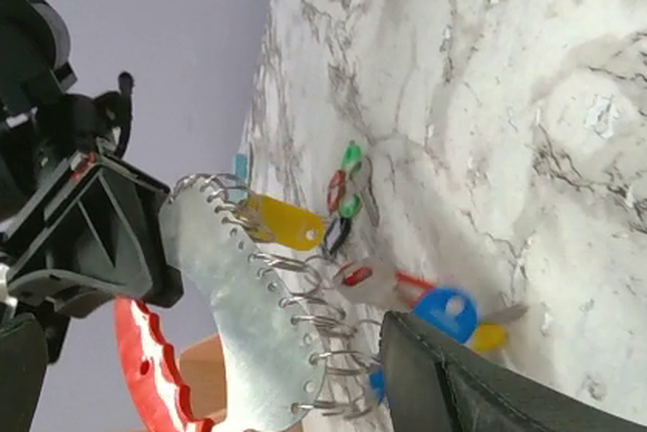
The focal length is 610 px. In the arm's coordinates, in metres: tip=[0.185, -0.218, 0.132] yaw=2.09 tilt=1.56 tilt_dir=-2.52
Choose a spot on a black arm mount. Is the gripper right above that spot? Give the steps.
Black arm mount: pixel (78, 245)
Going straight down, the gripper lands at: (643, 355)
Gap right in the image ~ -0.146 m
Gap up in the image ~ 0.119 m
Image right, in the arm's axes = (cos(yaw), sin(yaw)) = (cos(2.09), sin(2.09)) = (-0.496, 0.868)
Image up, in the arm's axes = (-sin(yaw), cos(yaw)) = (-0.868, -0.496)
Move = gap right * image right + gap up * image up = -0.146 * (-0.496, 0.868) + 0.119 * (-0.868, -0.496) = (-0.031, -0.186) m
Goal = tip + move = (0.185, -0.218) + (-0.031, -0.186) = (0.154, -0.404) m
Distance to move = sqrt((-0.031)**2 + (-0.186)**2) = 0.189 m
Lined up (within 0.02 m)? 0.189 >= 0.02, so no
